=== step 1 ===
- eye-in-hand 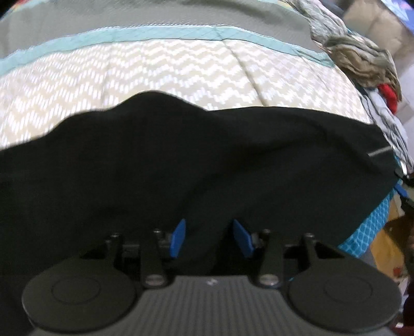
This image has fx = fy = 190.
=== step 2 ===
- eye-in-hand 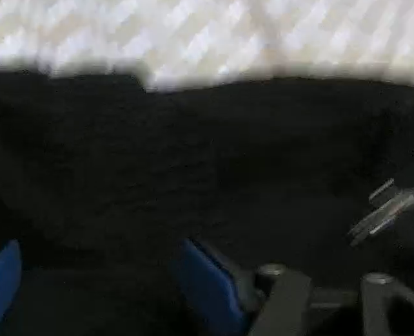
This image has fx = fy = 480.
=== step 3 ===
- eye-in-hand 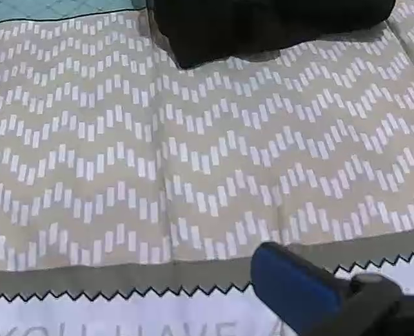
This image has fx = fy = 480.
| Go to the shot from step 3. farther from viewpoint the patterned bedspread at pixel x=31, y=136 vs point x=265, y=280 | the patterned bedspread at pixel x=31, y=136 |
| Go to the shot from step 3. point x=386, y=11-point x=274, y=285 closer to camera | point x=274, y=285 |
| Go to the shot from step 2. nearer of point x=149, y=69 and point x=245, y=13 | point x=149, y=69 |
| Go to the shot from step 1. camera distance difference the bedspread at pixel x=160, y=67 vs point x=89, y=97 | 5.7 cm |
